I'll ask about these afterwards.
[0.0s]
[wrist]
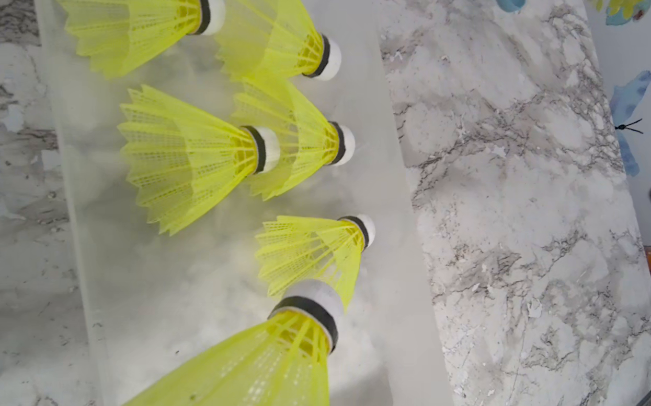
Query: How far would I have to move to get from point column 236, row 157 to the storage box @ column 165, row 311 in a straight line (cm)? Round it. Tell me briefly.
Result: Looks like 9 cm.
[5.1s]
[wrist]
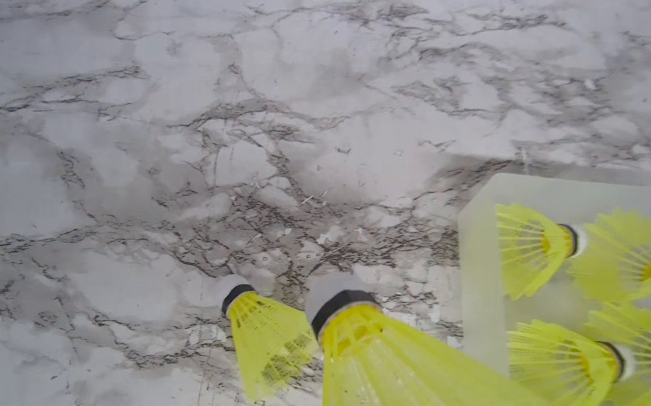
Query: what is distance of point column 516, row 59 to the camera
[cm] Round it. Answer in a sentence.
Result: The depth is 36 cm.
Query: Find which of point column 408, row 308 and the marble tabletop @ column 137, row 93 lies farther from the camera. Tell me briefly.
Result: the marble tabletop @ column 137, row 93
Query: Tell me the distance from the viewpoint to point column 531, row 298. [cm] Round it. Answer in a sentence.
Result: The camera is 26 cm from point column 531, row 298.
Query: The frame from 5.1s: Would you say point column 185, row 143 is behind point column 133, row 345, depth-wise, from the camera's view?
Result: yes
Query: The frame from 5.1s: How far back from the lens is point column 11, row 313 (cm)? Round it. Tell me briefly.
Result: 24 cm.
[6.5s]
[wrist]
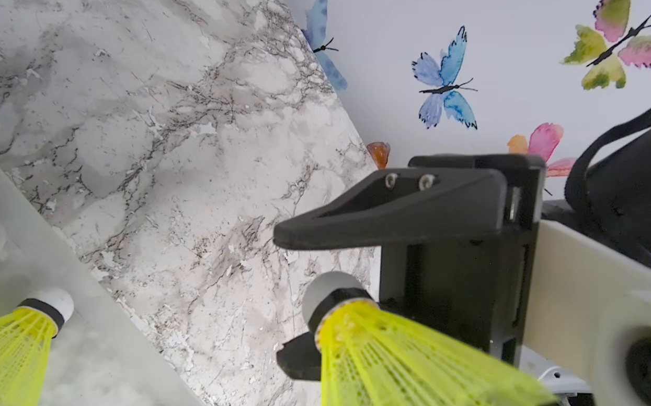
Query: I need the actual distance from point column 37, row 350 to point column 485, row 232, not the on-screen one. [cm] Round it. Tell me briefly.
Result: Estimated: 22 cm.
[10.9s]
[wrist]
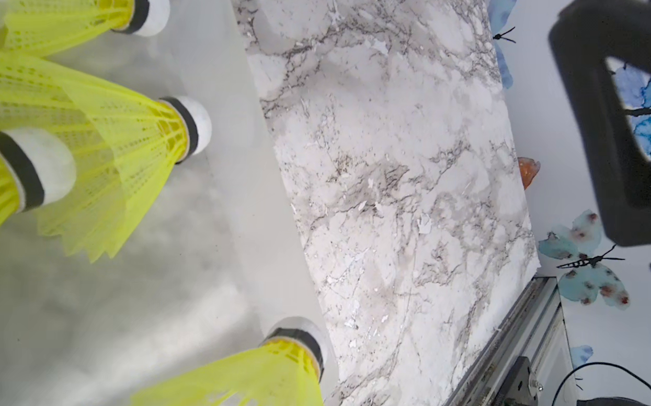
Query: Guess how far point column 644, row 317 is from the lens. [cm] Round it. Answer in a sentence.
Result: It's roughly 52 cm from the lens.
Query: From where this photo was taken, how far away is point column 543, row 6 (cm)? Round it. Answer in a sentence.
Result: The depth is 54 cm.
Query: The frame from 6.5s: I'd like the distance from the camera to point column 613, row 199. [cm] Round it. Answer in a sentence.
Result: Its depth is about 16 cm.
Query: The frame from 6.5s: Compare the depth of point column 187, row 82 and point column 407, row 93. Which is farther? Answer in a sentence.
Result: Point column 407, row 93 is further.
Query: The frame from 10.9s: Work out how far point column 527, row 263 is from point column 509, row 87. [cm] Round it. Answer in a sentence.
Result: That's roughly 26 cm.
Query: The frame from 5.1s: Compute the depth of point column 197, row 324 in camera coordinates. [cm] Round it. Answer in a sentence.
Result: The camera is 24 cm from point column 197, row 324.
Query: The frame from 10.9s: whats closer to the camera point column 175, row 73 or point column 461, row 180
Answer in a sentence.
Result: I'd say point column 175, row 73.
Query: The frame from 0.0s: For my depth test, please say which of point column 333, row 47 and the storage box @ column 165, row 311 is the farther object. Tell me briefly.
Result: Looks like point column 333, row 47.
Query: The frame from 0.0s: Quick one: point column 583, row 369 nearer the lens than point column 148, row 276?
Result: no
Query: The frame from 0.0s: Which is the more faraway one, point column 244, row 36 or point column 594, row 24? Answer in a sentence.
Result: It would be point column 594, row 24.
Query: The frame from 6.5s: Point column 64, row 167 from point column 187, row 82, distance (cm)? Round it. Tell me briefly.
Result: approx 16 cm
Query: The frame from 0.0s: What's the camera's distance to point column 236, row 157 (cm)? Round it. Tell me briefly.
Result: Somewhere near 18 cm.
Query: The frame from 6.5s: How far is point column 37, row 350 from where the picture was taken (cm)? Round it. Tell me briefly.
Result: Roughly 18 cm from the viewpoint.
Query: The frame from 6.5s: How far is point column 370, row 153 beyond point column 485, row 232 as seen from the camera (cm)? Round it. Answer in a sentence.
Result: I'd say 58 cm.
